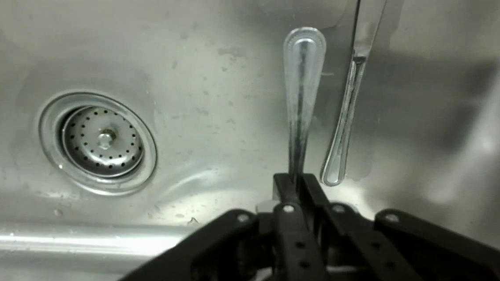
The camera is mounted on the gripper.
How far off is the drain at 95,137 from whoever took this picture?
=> About 327 mm.
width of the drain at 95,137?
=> About 114 mm.
